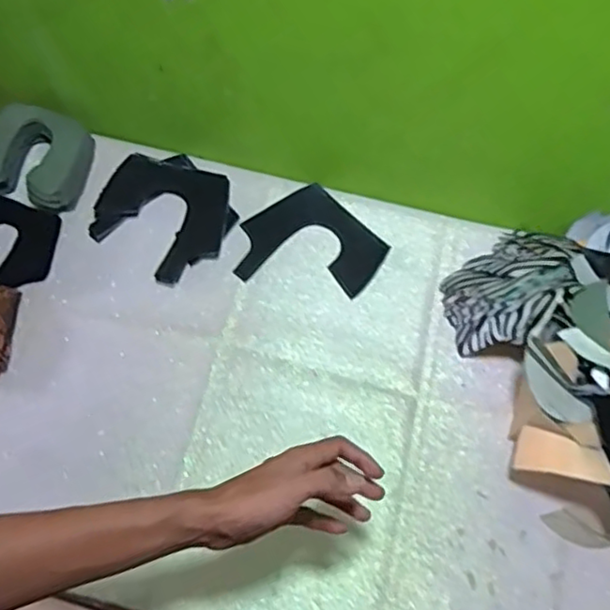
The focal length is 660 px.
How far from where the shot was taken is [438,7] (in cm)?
66.2

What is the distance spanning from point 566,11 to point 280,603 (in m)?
0.671

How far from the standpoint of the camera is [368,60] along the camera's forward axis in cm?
74.6

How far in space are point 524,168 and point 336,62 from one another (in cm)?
27.9

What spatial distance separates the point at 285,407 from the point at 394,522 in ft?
0.599

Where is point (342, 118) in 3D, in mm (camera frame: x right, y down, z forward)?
(48, -240, 840)

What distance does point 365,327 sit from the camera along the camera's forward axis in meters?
0.878

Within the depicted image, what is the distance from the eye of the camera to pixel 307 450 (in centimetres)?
54.7

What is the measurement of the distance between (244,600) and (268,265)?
414 millimetres

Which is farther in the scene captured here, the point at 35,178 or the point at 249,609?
the point at 35,178

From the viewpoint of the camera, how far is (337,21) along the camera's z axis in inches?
27.82

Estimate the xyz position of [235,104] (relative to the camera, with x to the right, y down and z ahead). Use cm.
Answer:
(-9.2, -26.3, 85.2)

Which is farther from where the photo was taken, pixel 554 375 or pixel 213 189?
pixel 213 189

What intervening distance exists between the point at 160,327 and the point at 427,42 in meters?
0.470

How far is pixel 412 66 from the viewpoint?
73.9cm

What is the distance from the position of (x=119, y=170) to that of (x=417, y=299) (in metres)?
0.460

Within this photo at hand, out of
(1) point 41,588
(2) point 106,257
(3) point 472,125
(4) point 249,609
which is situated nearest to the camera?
(1) point 41,588

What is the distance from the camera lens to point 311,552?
0.759m

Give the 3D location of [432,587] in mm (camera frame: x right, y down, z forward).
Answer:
(140, 311, 753)

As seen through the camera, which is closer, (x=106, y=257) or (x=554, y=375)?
(x=554, y=375)

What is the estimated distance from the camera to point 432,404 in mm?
841

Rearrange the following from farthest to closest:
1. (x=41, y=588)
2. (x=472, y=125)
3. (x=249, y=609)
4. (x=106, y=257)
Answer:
(x=106, y=257) → (x=472, y=125) → (x=249, y=609) → (x=41, y=588)

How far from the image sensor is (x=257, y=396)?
2.716 ft
